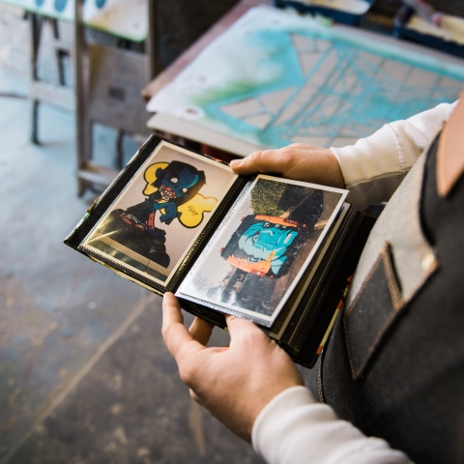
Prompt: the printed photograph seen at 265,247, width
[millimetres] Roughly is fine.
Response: It measures about 82 millimeters.

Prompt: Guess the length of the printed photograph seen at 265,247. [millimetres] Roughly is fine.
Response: It measures roughly 141 millimeters.

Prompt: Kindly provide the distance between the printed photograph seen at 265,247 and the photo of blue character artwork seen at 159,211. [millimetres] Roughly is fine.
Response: ~116 millimeters

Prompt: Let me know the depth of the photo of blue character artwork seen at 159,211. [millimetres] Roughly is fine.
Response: The depth is 600 millimeters.

